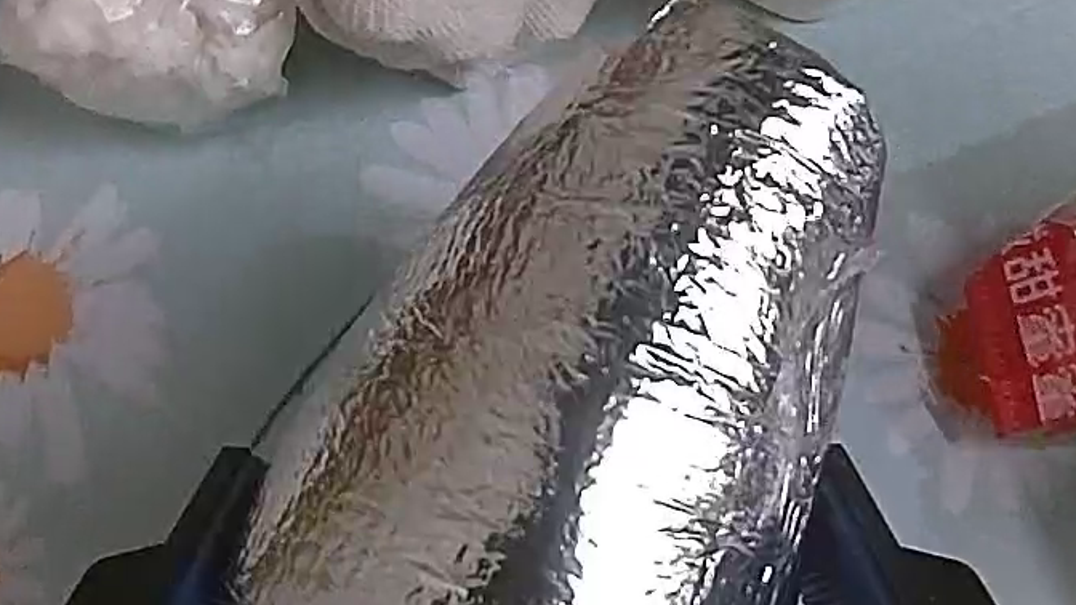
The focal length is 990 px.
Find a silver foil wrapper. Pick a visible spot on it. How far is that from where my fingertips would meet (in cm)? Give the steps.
Where the fingertips would meet: at (536, 478), depth ≈ 13.1 cm
Silver foil wrapper: at (529, 519), depth ≈ 8.1 cm
Ahead = object depth − fingertip depth = 8.1 − 13.1 = -5.0 cm
Right of the fingertips ≈ 0.0 cm
Down from the fingertips ≈ -1.0 cm
Straight-line distance = √(ahead² + right² + down²) = √((-5.0)² + 0.0² + (-1.0)²) = 5.1 cm
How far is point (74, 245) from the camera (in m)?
0.188
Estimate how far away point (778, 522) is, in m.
0.096
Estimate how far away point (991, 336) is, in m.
0.176
